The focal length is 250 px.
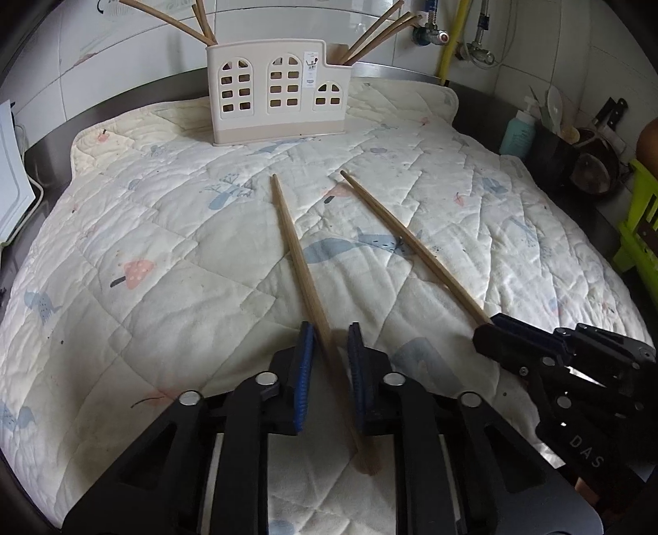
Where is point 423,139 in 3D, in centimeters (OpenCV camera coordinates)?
(15.1, -21.0, 36.4)

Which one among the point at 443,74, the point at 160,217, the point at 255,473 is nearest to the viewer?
the point at 255,473

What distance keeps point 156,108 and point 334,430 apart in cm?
47.4

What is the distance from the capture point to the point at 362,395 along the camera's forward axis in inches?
2.93

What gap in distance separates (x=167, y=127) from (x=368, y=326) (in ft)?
1.415

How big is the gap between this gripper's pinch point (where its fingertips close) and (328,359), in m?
0.018

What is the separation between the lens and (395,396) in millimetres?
71

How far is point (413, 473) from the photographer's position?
42mm

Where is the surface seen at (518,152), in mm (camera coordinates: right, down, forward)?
(396, -242, 390)

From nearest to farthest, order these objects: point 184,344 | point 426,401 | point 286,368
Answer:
point 426,401, point 286,368, point 184,344

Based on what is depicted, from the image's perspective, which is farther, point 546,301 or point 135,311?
point 546,301

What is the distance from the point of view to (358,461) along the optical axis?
0.277ft

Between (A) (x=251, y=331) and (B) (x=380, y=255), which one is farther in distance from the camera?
(B) (x=380, y=255)

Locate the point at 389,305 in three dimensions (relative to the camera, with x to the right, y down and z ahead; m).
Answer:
(0.033, 0.023, 0.142)

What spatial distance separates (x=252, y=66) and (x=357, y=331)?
311 millimetres

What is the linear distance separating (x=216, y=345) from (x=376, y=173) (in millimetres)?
222

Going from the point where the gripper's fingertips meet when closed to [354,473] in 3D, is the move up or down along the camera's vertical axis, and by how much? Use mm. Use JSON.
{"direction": "down", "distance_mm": 53}

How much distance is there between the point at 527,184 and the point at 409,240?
306mm

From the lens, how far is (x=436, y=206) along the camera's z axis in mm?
219

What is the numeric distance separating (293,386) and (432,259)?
12.9cm

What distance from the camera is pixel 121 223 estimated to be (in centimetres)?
17.4

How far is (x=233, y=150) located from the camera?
10.93 inches

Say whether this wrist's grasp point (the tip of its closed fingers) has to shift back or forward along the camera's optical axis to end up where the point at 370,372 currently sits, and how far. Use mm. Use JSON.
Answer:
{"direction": "back", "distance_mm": 46}

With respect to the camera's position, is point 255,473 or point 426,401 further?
point 426,401

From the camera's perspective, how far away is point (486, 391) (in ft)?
0.344

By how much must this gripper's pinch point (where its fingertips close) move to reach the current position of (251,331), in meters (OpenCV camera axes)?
(-0.042, -0.001, -0.006)

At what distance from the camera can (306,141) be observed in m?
0.304
